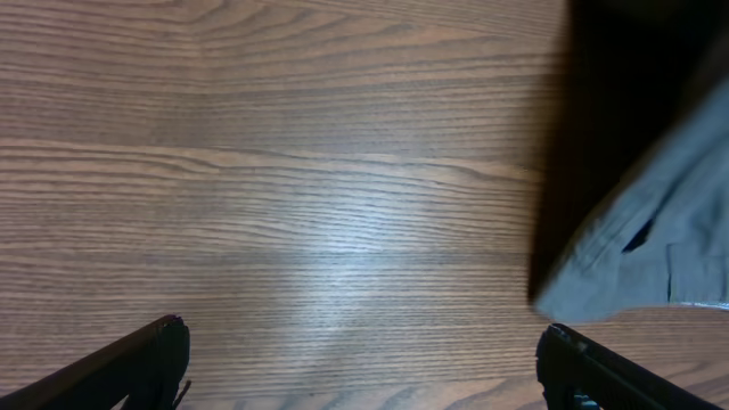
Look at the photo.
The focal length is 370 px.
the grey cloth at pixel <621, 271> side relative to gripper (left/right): right
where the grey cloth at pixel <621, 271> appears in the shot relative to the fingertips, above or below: above
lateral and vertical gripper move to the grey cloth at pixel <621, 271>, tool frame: right: 20.8 centimeters, down: 10.7 centimeters
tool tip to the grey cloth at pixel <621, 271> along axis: 17.4 centimeters
